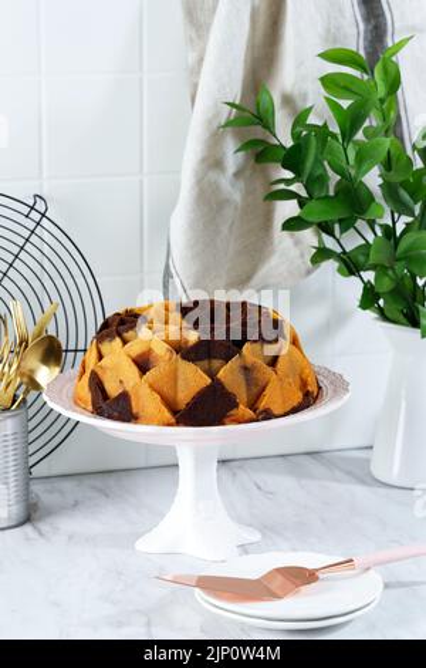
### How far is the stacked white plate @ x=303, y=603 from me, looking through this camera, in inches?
~66.2 inches.

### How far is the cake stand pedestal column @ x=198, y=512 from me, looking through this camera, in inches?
~73.2 inches.

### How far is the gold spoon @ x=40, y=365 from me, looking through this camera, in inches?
~74.5 inches.

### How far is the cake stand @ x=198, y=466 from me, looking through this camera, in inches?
~72.8 inches.

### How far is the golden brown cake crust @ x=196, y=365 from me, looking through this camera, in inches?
~70.5 inches.

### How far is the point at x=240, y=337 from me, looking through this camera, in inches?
~71.6 inches.

